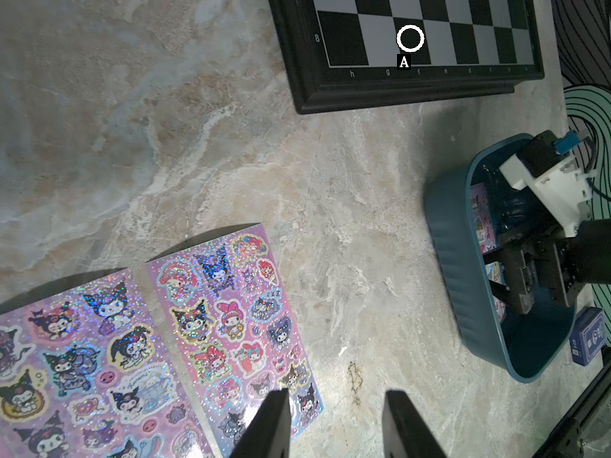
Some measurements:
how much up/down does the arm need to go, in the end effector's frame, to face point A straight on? Up 13 cm.
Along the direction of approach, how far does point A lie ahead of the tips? 26 cm.
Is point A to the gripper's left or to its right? Right.
